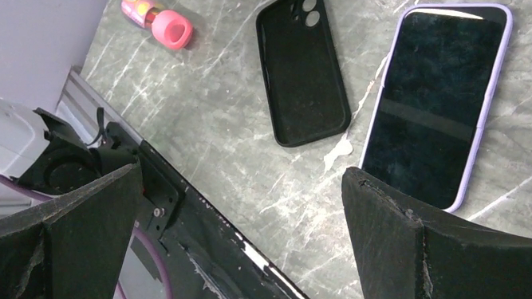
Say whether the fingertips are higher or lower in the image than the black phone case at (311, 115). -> In the image, the fingertips appear lower than the black phone case at (311, 115).
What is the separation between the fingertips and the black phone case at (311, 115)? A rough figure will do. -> Close to 0.18m.
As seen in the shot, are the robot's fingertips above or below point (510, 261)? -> The robot's fingertips appear above point (510, 261) in the shot.
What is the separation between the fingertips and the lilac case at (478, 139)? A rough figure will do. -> Close to 0.18m.
